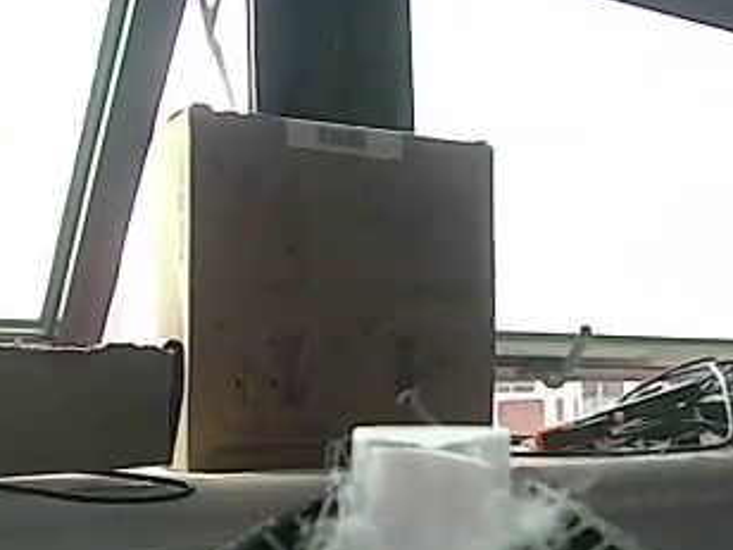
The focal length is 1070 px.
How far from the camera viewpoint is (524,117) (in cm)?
124.6

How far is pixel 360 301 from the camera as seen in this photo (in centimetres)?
60.8

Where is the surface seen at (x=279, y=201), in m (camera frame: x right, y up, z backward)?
(-0.047, 0.040, -0.586)

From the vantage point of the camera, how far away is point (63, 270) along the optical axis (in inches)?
40.61

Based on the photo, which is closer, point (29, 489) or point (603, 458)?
point (29, 489)

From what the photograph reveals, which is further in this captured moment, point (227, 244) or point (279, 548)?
point (227, 244)

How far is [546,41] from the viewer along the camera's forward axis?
1.19m

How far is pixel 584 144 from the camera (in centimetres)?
132.6

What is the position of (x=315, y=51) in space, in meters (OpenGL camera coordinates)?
(-0.036, 0.156, -0.766)

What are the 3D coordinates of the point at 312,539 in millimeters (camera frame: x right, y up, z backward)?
(-6, -31, -124)

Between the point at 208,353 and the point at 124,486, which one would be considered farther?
the point at 208,353

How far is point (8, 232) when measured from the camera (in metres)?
0.99

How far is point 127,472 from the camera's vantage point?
0.45 metres

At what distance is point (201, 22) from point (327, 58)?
0.17 meters

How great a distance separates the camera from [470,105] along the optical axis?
3.909 ft

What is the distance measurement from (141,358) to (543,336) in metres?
1.13

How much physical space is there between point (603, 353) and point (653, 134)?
371 millimetres

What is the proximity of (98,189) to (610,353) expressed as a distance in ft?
2.93

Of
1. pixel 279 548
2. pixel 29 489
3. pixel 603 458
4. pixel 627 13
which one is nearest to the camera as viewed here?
pixel 279 548

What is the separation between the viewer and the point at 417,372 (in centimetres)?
62.4

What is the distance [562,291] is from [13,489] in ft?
3.77

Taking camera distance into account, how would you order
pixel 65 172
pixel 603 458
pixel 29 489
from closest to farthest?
pixel 29 489 → pixel 603 458 → pixel 65 172

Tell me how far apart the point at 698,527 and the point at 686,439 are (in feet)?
0.25
